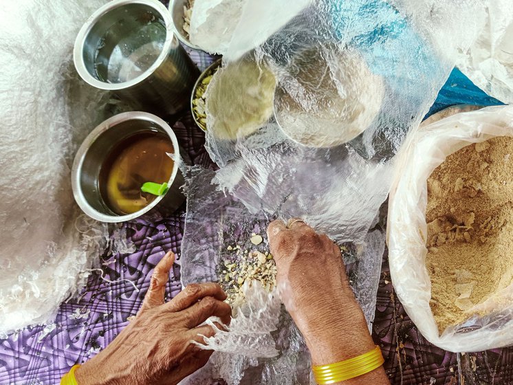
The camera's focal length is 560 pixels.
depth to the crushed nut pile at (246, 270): 22.0 inches
